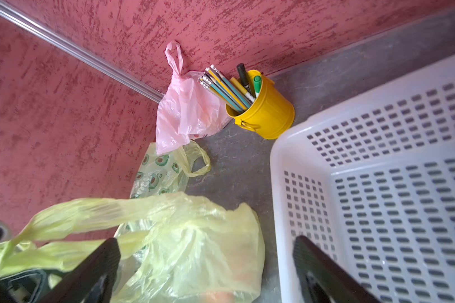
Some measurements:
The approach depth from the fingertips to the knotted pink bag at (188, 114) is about 40.6 cm.
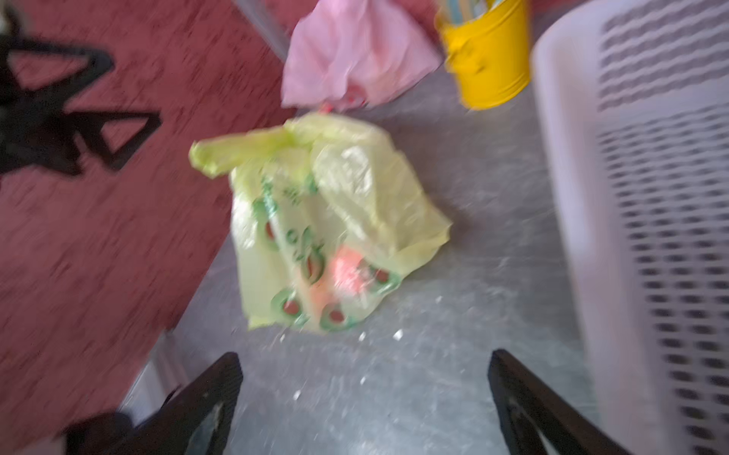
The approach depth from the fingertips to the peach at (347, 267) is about 16.5 cm.
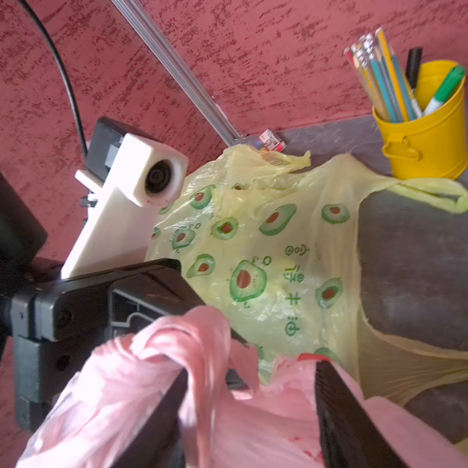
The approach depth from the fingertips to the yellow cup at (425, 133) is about 25.0 cm.
